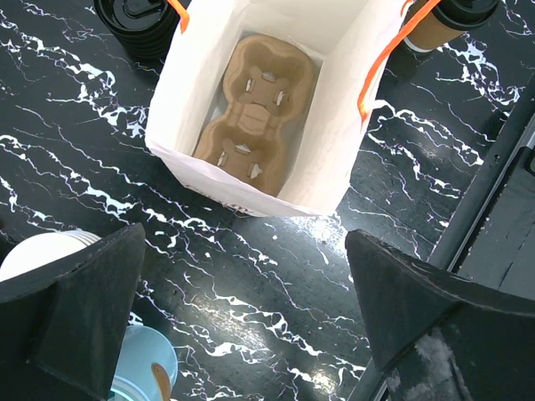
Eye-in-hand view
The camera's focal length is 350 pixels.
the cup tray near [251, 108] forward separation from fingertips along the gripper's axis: 27.2 cm
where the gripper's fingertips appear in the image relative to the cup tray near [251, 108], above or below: below
